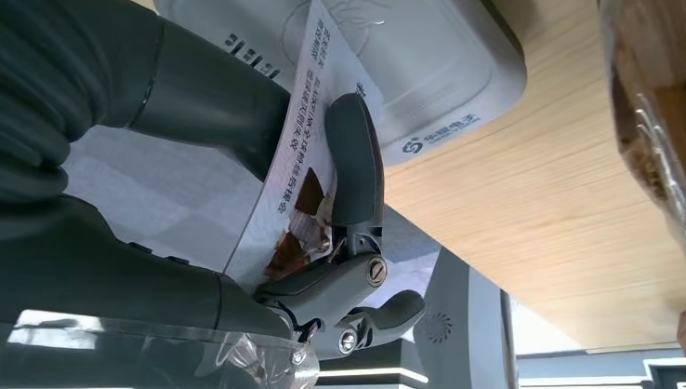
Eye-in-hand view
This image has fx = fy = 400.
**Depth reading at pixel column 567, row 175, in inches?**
9

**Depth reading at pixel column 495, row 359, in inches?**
48

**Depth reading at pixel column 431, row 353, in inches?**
47

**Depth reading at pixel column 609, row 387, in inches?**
123

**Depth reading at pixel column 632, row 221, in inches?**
10

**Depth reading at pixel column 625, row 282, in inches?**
13

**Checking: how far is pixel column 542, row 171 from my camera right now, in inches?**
9

